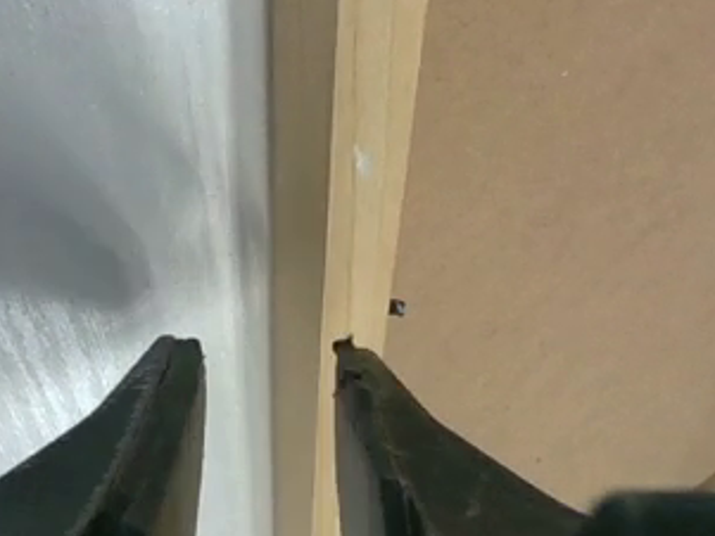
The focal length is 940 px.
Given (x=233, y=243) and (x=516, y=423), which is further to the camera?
(x=516, y=423)

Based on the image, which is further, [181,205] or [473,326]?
[473,326]

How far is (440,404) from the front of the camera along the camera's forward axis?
0.220 metres

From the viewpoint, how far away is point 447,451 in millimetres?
96

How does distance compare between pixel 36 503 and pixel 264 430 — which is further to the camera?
pixel 264 430

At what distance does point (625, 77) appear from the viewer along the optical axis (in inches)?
7.01

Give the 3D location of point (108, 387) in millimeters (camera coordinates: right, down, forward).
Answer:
(-42, 20, 154)

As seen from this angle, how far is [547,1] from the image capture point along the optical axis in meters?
0.147

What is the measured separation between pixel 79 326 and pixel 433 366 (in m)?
0.088

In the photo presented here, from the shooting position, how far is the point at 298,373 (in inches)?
6.77

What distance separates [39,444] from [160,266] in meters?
0.038

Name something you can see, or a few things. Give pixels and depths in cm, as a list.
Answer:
- rail (343,24): 11.5 cm

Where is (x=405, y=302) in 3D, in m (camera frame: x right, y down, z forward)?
(0.009, 0.006, 0.179)

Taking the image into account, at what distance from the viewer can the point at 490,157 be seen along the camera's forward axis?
0.166 metres

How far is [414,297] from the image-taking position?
0.592 ft

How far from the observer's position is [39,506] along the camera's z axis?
0.078 meters

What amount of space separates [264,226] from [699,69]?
10.2 cm
